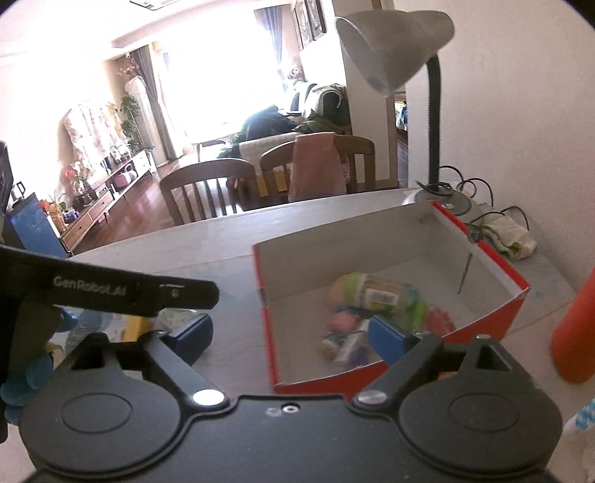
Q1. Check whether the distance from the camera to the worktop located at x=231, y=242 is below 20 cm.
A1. No

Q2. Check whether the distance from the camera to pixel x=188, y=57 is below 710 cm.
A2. Yes

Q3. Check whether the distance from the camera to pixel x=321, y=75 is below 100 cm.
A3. No

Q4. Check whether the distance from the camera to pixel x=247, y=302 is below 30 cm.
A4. No

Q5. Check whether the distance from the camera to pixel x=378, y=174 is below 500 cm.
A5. Yes

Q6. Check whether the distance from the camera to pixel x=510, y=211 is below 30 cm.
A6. No

